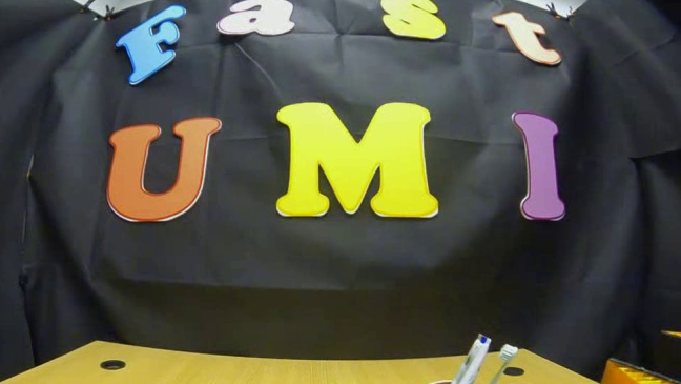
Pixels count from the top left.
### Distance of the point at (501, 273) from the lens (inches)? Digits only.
21.5

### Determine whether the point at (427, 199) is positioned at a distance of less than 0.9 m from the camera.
yes

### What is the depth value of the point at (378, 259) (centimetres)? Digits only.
52.3

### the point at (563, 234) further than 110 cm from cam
no

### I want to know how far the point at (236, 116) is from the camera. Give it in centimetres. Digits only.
58.4

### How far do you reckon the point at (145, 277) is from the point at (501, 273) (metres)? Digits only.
0.631

